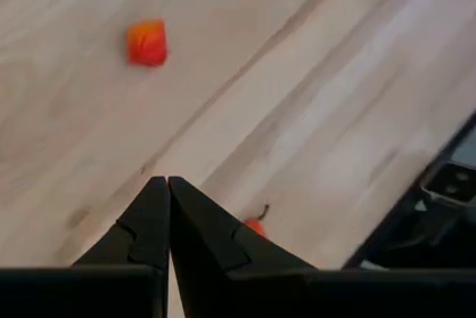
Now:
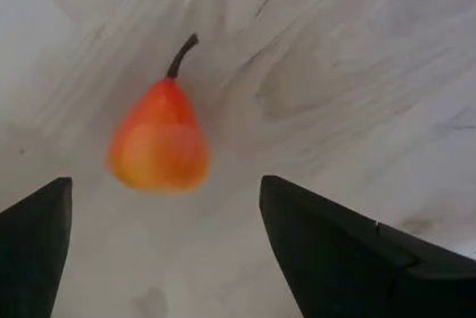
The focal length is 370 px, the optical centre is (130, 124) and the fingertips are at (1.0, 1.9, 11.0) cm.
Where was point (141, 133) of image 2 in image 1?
out of view
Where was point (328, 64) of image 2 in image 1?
[22, 133]
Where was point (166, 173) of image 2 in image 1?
out of view
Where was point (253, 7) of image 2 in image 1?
out of view
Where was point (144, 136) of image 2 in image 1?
out of view
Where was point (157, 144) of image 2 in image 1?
out of view
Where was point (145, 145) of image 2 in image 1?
out of view
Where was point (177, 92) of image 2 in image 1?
out of view
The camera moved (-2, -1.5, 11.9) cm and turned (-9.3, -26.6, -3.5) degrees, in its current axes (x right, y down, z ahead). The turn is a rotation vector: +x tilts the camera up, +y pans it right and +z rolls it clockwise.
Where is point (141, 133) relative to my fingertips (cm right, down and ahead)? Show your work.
In image 1: out of view, so can't triangulate
Depth by eye ~ 10.9 cm
Right of the camera = (x - centre x) * depth / focal length = (141 - 130) * 10.9 / 370 = 0.3 cm
Down from the camera = (y - centre y) * depth / focal length = (133 - 124) * 10.9 / 370 = 0.3 cm
Offset = (right, down, depth) - fingertips = (0.3, 0.3, 10.9) - (1.0, 1.9, 11.0) = (-0.7, -1.6, -0.1) cm
Between the fingers? maybe
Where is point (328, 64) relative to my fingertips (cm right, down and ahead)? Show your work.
In image 1: (22, 133)
Lens distortion: small
Corrected for the turn = (22, 133) rotated by (9.3, 26.6, 3.5) degrees = (199, 71)
Shift in x = 199 - 328 = -129 px
Pixels from centre = 199 - 130 = 69 px
Depth = (focal length * move right - pixels from centre * move ahead) / shift = (370 * (-2) - 69 * 11.9) / (-129) = (-740 - 821.1) / (-129) = -1561.1 / (-129) = 12.1 cm
Right of the camera = (x - centre x) * depth / focal length = (328 - 130) * 12.1 / 370 = 6.5 cm
Down from the camera = (y - centre y) * depth / focal length = (64 - 124) * 12.1 / 370 = -2.0 cm
Offset = (right, down, depth) - fingertips = (6.5, -2.0, 12.1) - (1.0, 1.9, 11.0) = (5.5, -3.9, 1.1) cm
Between the fingers? no
